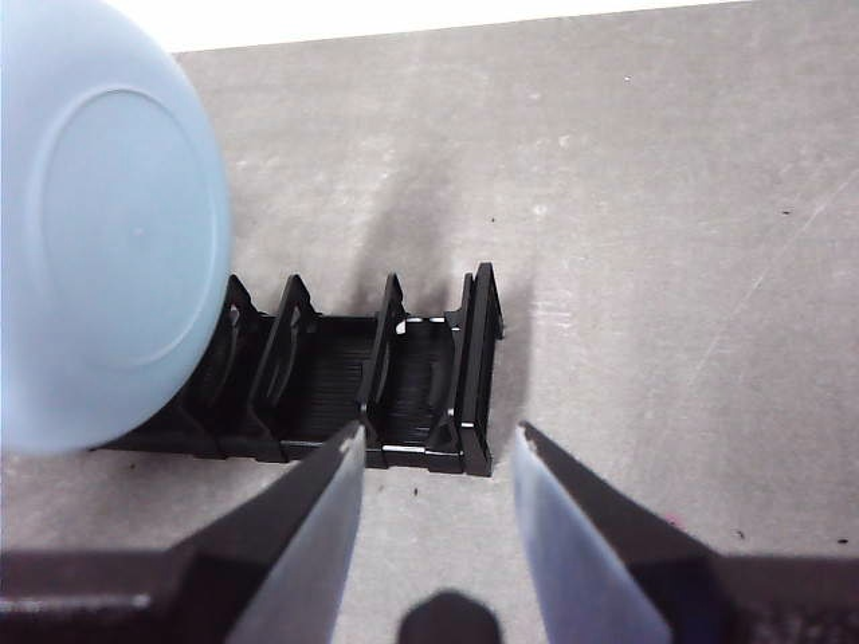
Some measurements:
Comparing the plate rack at (430,376) with the blue plate at (102,228), the fingertips are nearer to the blue plate.
